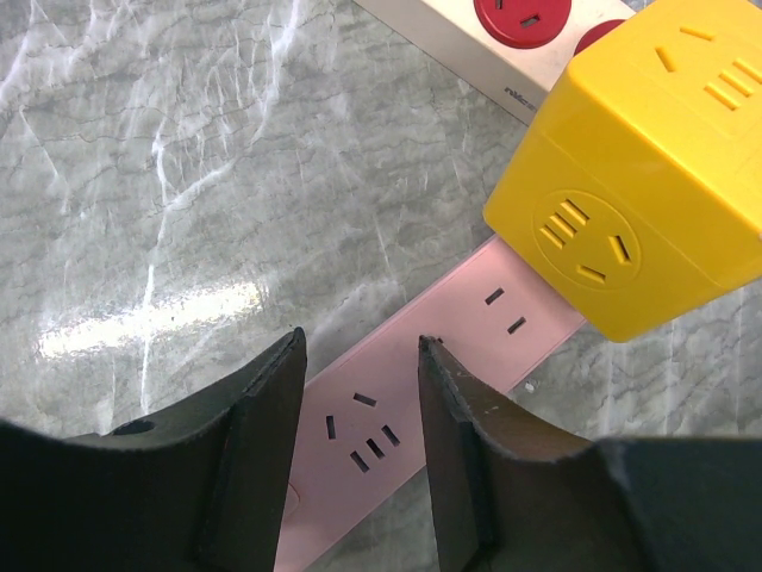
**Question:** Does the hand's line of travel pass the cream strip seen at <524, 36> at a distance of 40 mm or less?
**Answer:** nope

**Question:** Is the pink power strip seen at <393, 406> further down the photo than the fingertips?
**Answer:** yep

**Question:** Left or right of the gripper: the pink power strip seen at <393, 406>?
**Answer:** right

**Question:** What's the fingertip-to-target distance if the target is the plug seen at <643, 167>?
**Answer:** about 92 mm

